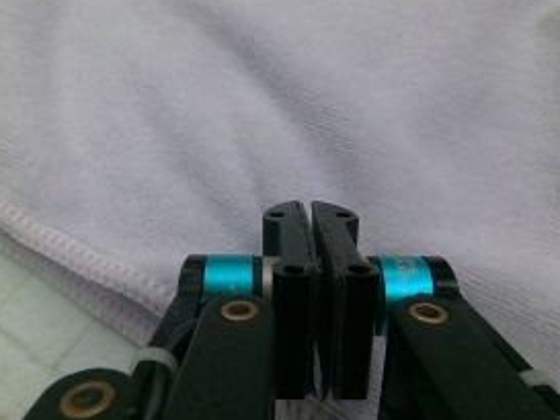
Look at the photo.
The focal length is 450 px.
Please determine whether the point at column 179, row 330 is closer to the camera than the point at column 163, row 11. Answer in JSON.
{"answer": true}

The point at column 238, row 369 vs the point at column 550, row 193, which is nearer the lens? Answer in JSON.
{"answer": "point at column 238, row 369"}

What's the camera's distance to the point at column 368, row 285, in inches? Answer in JSON.
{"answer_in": 3.0}

